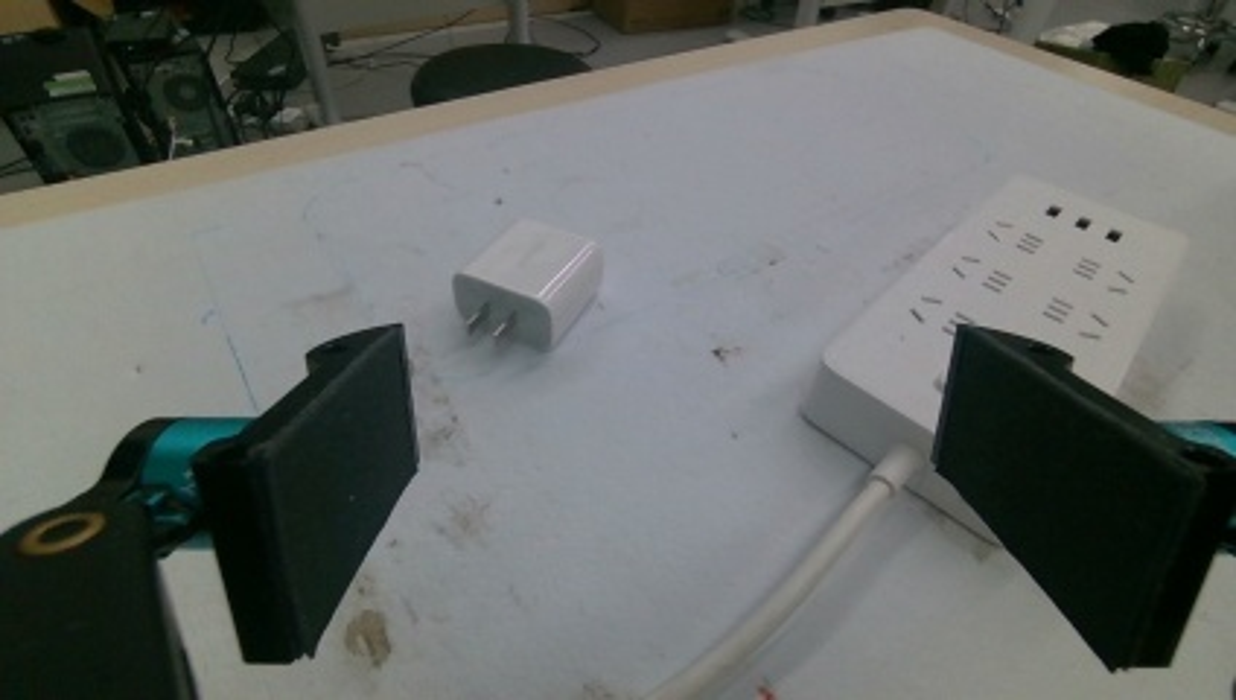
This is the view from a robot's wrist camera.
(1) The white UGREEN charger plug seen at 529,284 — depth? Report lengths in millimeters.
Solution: 253 mm
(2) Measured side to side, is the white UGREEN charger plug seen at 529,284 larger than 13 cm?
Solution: no
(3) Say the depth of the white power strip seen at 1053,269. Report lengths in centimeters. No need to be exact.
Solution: 28 cm
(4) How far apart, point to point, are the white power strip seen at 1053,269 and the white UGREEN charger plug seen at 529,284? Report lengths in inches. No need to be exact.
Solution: 9 in
